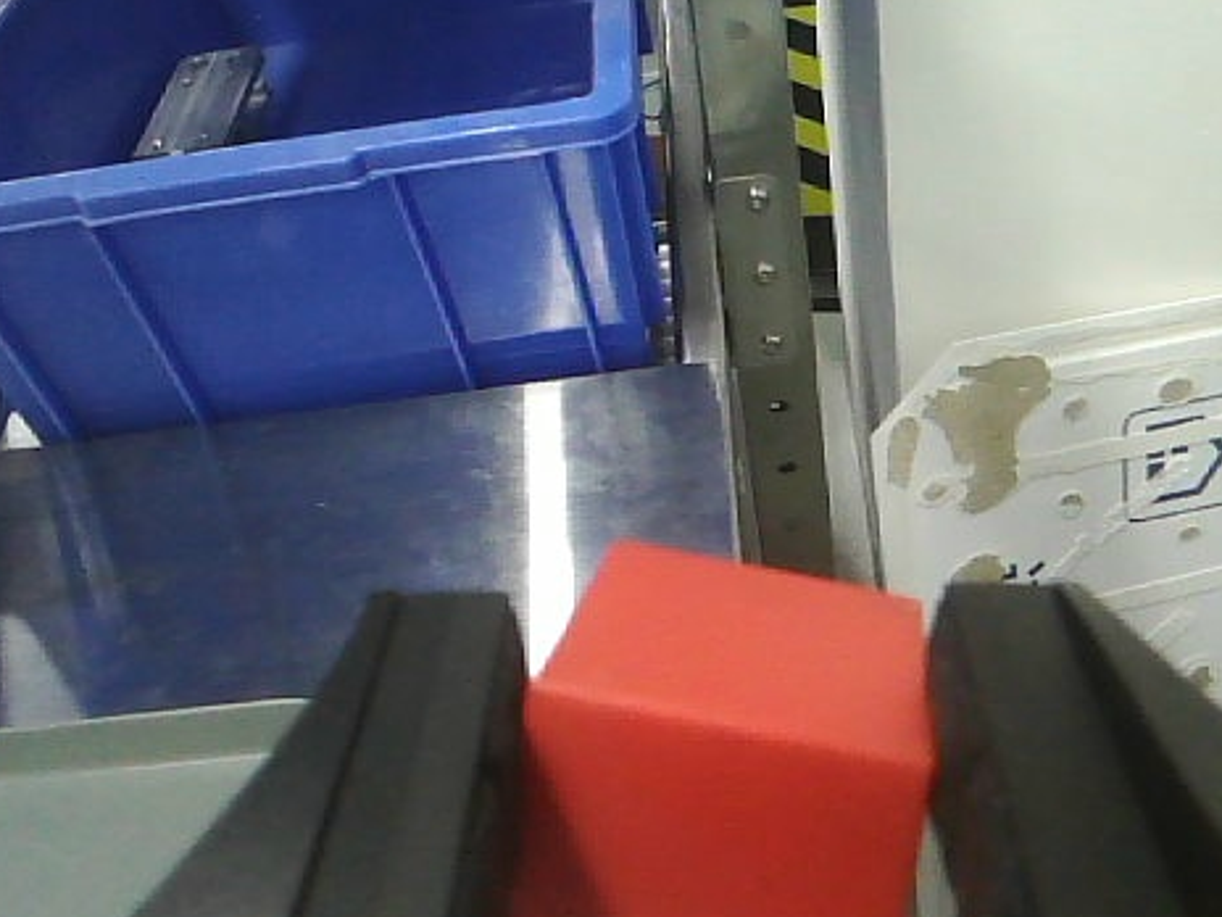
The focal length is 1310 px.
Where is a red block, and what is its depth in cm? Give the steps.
Location: (733, 749)
Endpoints: (526, 767), (926, 793)
Size in pixels = sqrt((926 - 526)^2 + (793 - 767)^2) = 401 px
Real size ≈ 2.9 cm
Depth = focal length * real size / size in pixels = 1310 * 2.9 / 401 = 9.5 cm
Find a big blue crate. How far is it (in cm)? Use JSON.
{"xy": [435, 227], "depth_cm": 60.7}
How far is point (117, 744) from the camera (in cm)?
46.6
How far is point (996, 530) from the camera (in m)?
0.972
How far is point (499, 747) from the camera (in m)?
0.090
